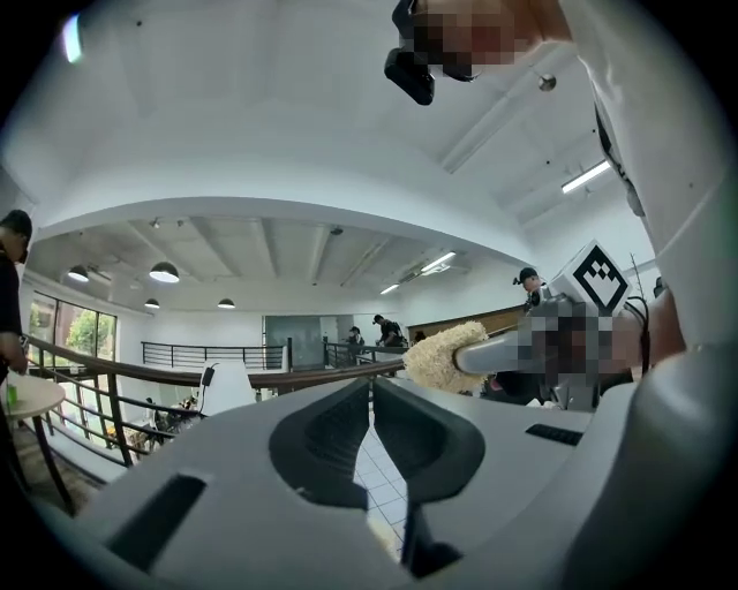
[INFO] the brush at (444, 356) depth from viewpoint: 16 centimetres.
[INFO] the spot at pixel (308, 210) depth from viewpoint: 114 centimetres.
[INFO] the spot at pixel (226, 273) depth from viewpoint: 406 centimetres.
